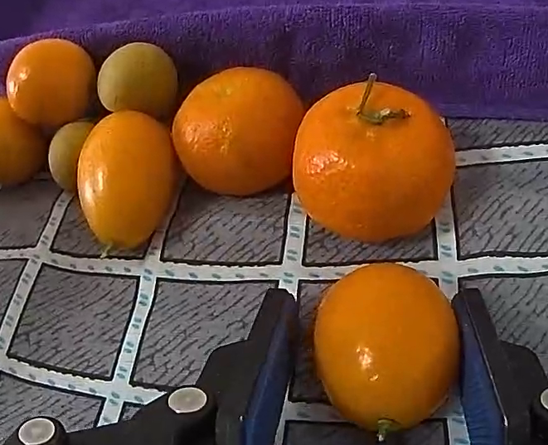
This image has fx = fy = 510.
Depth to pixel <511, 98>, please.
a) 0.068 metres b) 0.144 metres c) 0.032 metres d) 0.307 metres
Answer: b
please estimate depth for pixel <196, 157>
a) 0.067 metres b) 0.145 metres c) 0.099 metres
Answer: b
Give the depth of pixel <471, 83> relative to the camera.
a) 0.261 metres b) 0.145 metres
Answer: b
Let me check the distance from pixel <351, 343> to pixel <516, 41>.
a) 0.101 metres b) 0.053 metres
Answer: a
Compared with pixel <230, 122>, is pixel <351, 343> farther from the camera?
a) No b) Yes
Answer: a
